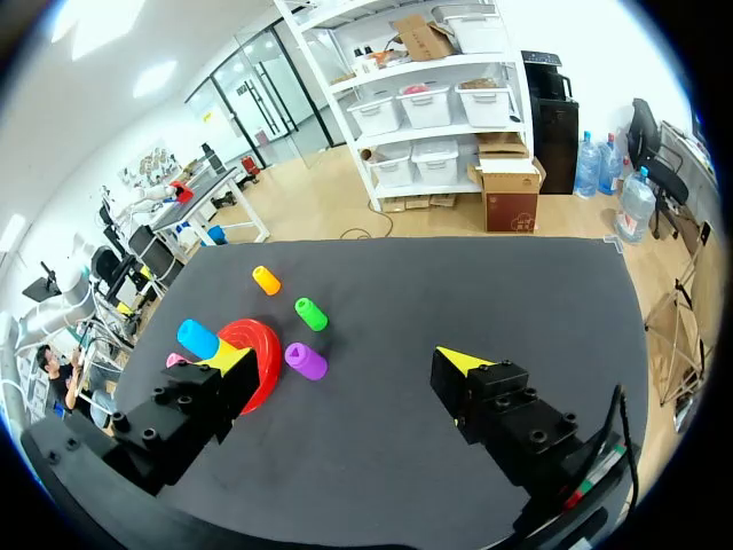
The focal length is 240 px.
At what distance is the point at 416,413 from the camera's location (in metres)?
0.228

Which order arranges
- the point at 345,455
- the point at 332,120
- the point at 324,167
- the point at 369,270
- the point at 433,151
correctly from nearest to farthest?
the point at 345,455, the point at 369,270, the point at 433,151, the point at 324,167, the point at 332,120

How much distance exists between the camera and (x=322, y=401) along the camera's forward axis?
0.276 meters

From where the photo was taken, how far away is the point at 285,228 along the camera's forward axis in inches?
88.75

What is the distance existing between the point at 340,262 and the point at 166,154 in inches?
194.90

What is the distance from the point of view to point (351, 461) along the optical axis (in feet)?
0.688

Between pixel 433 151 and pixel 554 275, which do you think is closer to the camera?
pixel 554 275

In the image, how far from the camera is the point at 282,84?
3.181 meters

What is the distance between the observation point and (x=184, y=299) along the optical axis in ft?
1.920

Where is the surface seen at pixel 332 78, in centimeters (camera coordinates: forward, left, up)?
(141.4, 15.3, 143.0)

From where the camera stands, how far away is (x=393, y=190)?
5.588 ft

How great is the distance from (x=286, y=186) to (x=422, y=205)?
2.091 metres

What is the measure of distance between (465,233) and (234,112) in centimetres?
460.8

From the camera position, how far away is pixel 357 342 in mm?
319

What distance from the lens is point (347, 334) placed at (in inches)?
13.14

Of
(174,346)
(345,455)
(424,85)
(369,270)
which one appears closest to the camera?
(345,455)

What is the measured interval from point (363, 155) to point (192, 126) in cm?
462.6

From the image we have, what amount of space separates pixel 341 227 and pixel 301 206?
0.773 meters

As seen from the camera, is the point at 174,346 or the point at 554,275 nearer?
the point at 554,275

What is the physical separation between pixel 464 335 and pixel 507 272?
0.384ft

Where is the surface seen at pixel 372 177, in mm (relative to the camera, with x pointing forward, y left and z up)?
(1909, -164, 752)

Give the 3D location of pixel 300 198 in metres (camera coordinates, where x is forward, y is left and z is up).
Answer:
(2.582, 0.581, 0.768)

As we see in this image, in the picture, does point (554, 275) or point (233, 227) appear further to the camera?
point (233, 227)
